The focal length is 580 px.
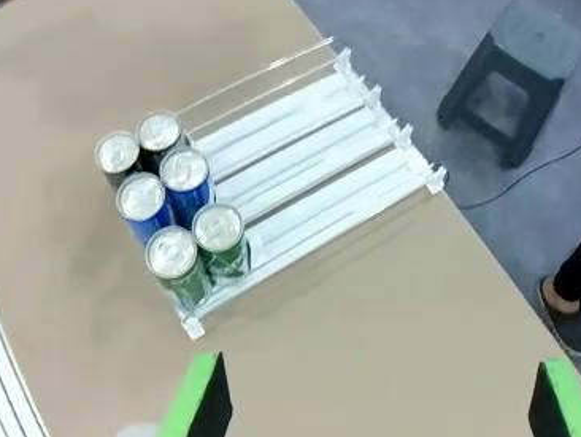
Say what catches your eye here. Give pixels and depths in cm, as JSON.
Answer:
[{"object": "cans", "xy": [165, 213], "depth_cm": 60.1}]

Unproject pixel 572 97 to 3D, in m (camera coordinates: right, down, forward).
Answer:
(1.032, -0.451, 1.899)

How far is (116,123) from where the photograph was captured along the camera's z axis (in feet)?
2.581

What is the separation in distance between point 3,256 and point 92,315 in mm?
160

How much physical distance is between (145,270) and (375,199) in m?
0.308

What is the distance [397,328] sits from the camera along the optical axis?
672mm

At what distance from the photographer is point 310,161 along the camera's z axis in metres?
0.756

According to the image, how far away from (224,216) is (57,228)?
28.6 centimetres

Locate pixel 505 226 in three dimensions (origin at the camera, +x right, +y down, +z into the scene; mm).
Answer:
(671, 26, 1702)

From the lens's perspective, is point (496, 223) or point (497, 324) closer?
point (497, 324)

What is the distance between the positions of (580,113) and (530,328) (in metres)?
1.519

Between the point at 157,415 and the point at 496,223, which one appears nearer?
the point at 157,415

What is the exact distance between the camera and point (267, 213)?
72.8 cm

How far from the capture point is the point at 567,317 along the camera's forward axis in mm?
1496

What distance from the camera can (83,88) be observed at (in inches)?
31.93

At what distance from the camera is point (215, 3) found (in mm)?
872

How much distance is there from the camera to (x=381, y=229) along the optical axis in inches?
28.44

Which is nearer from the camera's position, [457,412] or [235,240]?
[235,240]
